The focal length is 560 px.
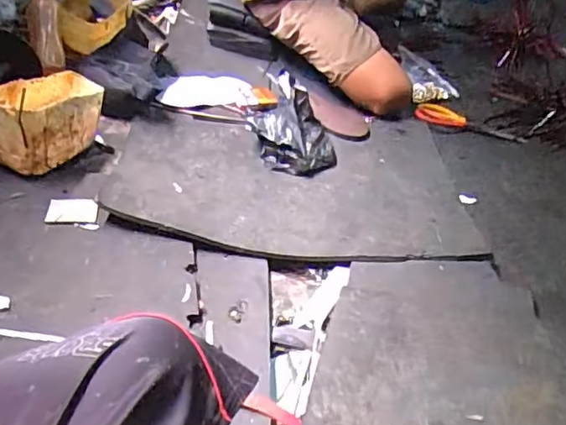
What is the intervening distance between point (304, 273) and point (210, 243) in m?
0.144

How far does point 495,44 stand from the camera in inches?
60.38

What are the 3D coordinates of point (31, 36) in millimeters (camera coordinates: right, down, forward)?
(-508, -355, 1106)

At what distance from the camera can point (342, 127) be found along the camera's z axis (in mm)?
1156

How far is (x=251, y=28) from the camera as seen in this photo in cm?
129.5

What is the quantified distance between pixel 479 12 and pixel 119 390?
1.433 m

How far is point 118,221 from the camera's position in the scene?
0.805 meters

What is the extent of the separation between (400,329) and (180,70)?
2.418 ft

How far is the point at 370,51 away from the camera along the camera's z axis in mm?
1201

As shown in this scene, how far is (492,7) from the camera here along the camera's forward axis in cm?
150.4

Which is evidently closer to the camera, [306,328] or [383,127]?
[306,328]

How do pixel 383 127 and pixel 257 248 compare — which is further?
pixel 383 127

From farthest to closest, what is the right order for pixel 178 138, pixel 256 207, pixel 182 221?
pixel 178 138 > pixel 256 207 > pixel 182 221

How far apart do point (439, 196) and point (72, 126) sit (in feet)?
2.026

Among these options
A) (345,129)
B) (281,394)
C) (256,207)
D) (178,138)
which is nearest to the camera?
(281,394)

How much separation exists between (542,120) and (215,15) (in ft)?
2.518

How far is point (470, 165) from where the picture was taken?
42.58 inches

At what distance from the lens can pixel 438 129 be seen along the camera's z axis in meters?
1.188

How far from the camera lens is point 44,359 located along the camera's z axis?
416 millimetres

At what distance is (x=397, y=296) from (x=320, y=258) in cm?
13.9

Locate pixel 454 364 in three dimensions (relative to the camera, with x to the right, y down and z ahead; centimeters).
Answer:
(19.5, 17.2, 66.0)

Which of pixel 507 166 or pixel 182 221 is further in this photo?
pixel 507 166

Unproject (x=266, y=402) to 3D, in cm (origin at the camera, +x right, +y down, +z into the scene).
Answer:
(-1.9, 21.0, 62.8)
